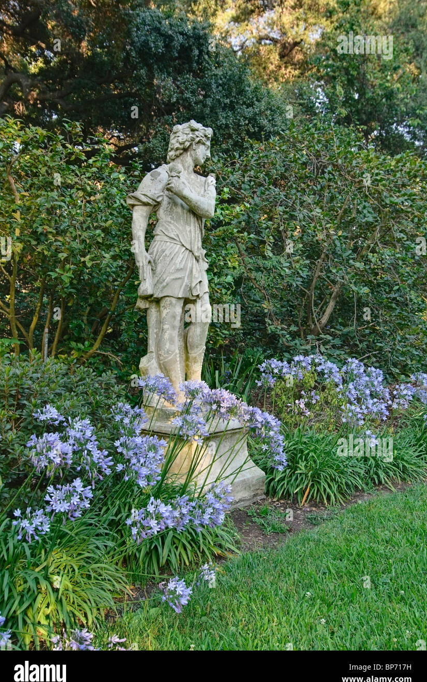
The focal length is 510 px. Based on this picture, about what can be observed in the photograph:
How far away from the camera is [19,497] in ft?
8.76

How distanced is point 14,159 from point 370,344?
210 inches

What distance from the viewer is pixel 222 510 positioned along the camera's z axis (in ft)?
9.30

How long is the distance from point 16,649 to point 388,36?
13.4 meters

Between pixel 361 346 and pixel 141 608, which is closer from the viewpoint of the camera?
pixel 141 608

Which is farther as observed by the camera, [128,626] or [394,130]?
[394,130]

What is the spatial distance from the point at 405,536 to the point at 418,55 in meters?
15.9

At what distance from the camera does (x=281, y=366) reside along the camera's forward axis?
5464mm

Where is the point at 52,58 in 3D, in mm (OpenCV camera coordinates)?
(-3680, -6472, 11583)

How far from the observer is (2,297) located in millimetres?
6583

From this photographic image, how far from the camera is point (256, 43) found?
14493 millimetres

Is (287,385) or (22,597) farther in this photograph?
(287,385)

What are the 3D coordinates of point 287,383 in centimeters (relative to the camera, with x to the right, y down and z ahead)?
(78, 45, 533)

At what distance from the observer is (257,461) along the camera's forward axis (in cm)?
474

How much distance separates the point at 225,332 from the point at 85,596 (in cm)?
396

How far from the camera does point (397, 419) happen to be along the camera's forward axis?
6286mm

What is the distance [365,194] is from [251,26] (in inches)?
405

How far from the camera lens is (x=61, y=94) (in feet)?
37.3

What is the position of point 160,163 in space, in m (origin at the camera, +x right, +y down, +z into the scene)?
(-1.12, -3.78, 10.78)

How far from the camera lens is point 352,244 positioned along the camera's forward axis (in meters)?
7.22

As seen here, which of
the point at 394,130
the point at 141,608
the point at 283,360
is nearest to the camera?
the point at 141,608

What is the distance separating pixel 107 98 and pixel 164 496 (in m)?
10.6
